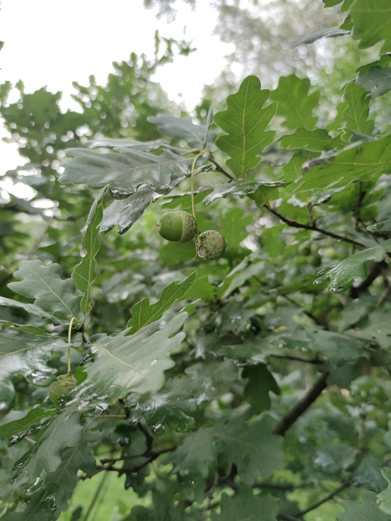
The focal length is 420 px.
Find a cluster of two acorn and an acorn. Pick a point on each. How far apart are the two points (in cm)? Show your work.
Cluster of two acorn: at (187, 231), depth: about 21.5 cm
Acorn: at (177, 226), depth: about 21.1 cm
Gap in the image plane: about 0.6 cm
Depth gap = 21.5 - 21.1 = 0.4 cm
Distance = sqrt(gap in the image plane^2 + depth gap^2) = sqrt(0.6^2 + 0.4^2) = 0.7 cm
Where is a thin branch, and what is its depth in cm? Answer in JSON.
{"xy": [311, 228], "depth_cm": 22.9}
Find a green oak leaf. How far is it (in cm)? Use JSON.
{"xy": [124, 170], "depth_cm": 19.2}
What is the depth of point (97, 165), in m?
0.189
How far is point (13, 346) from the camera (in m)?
0.180
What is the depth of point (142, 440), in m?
0.269
